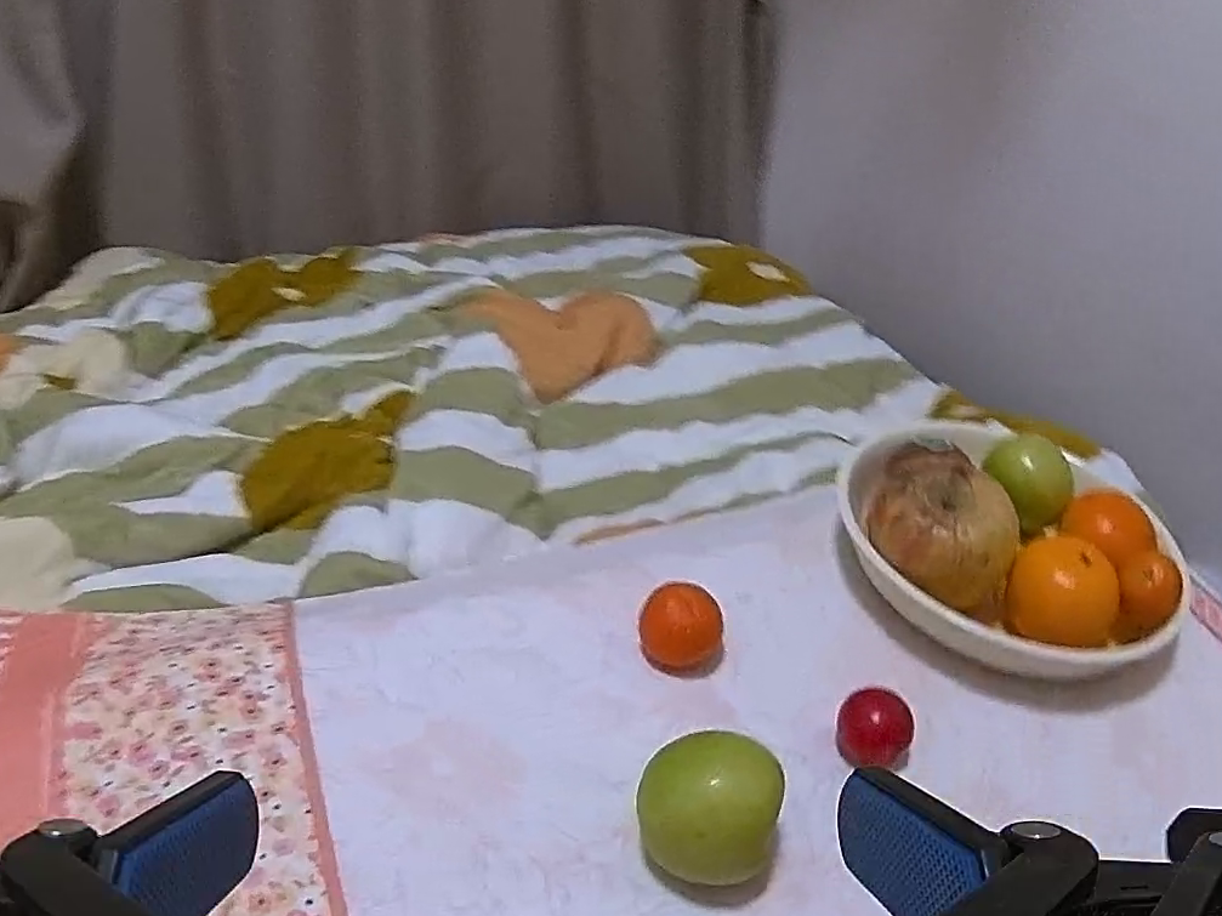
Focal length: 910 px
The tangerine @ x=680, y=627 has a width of 35 mm.
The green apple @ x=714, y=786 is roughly 47 mm across.
